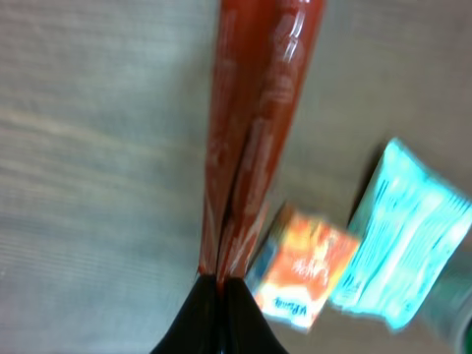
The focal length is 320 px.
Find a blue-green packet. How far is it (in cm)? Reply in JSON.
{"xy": [415, 215], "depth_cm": 21.1}
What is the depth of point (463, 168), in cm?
23.3
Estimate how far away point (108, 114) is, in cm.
20.3
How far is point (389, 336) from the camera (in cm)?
26.9
